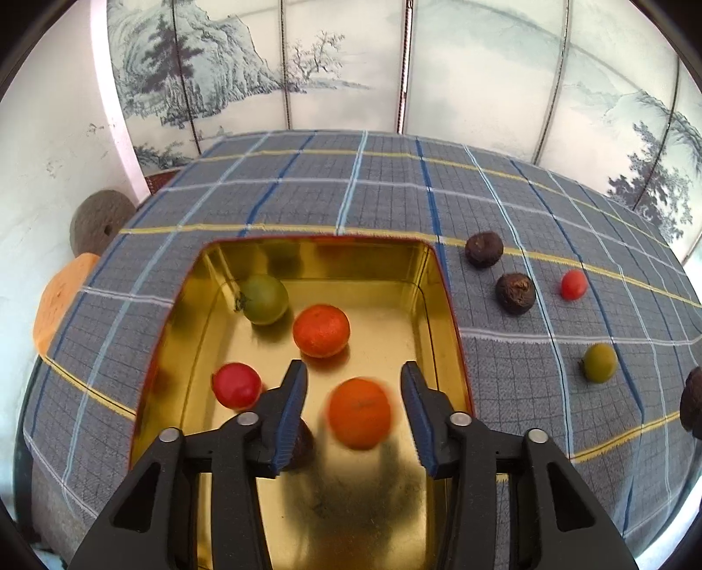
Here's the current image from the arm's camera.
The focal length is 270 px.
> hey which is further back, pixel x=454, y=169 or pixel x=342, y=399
pixel x=454, y=169
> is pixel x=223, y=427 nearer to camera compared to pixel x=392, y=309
yes
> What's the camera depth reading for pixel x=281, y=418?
8.2 centimeters
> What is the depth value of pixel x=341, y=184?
32.8 centimeters
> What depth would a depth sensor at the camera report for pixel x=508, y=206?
31.8 centimeters
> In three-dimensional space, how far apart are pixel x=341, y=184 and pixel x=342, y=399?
27.7 centimeters
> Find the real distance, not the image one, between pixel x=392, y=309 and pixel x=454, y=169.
30.5 centimeters
